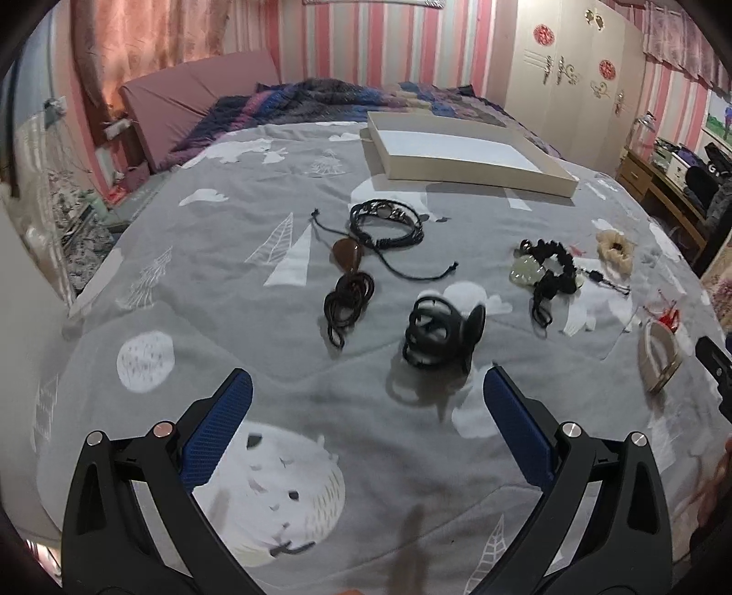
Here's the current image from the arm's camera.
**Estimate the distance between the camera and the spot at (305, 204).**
By my estimate, the spot at (305, 204) is 297 millimetres from the camera.

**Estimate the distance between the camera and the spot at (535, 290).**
The photo places the spot at (535, 290) at a depth of 211 millimetres.

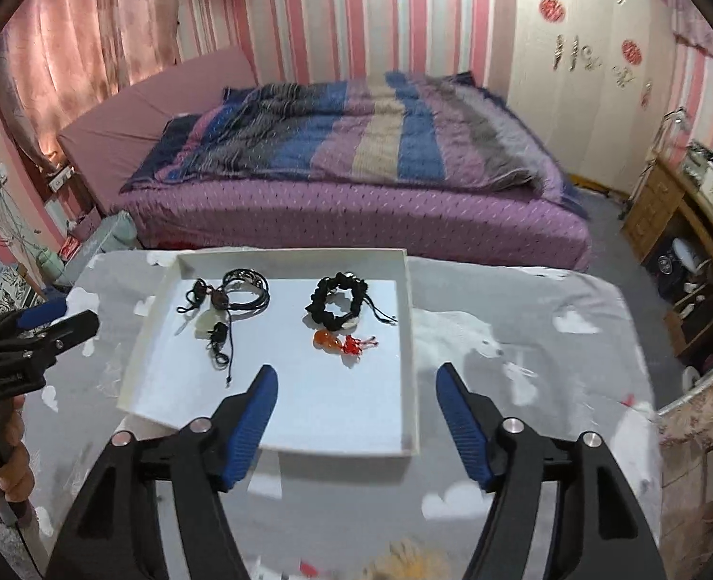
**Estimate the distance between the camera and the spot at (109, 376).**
By my estimate, the spot at (109, 376) is 290 millimetres from the camera.

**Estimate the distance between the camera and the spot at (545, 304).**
The photo places the spot at (545, 304) at a depth of 339 millimetres.

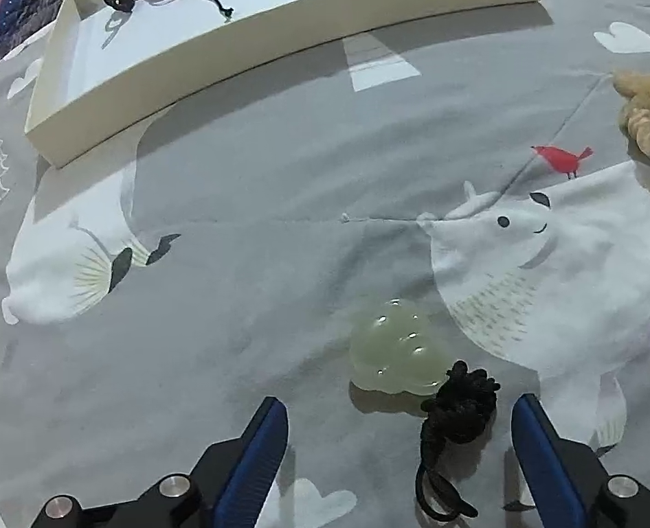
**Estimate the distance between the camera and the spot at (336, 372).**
By my estimate, the spot at (336, 372) is 139 millimetres from the camera.

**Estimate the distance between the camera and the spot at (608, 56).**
The photo places the spot at (608, 56) at a depth of 197 millimetres.

